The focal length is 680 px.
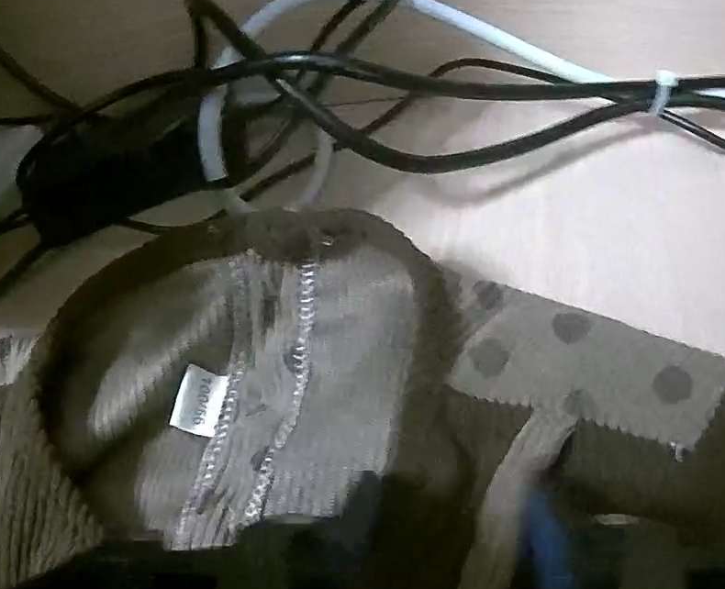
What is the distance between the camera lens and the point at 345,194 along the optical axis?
274 mm

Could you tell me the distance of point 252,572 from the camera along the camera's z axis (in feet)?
0.253

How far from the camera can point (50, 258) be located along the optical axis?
0.304m

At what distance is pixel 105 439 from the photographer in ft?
0.555

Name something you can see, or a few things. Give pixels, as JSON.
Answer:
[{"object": "garment", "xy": [296, 405]}, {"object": "white size tag", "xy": [200, 409]}]

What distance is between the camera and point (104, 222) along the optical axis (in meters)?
0.301
